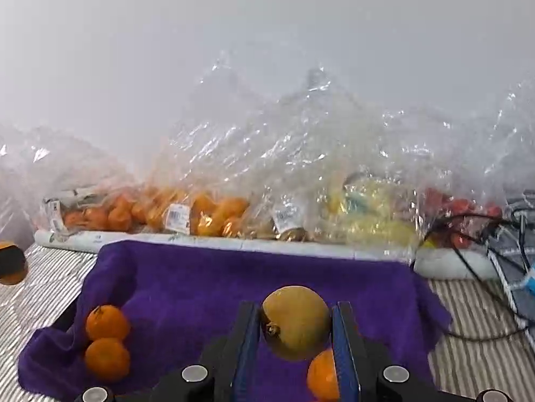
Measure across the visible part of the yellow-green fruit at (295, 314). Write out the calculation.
True span: about 2.8 cm
Edge pixels: (295, 285), (295, 359)
Span in the image = 359 - 285 = 74 px
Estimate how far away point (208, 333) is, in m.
0.288
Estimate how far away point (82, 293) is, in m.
0.295
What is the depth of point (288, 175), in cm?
41.2
